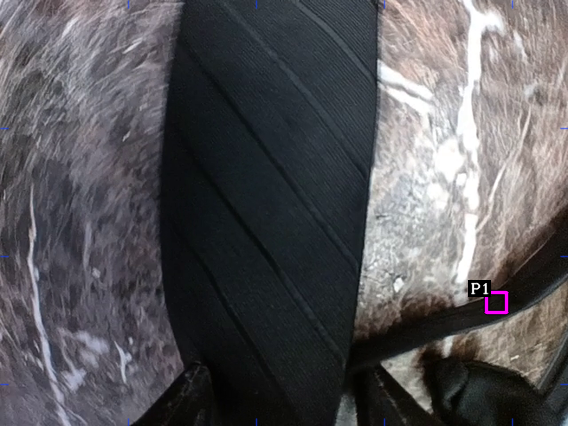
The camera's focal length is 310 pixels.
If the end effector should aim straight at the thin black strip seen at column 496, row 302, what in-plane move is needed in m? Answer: right: 0.078 metres, up: 0.022 metres
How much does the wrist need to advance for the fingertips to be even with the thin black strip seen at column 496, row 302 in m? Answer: 0.005 metres
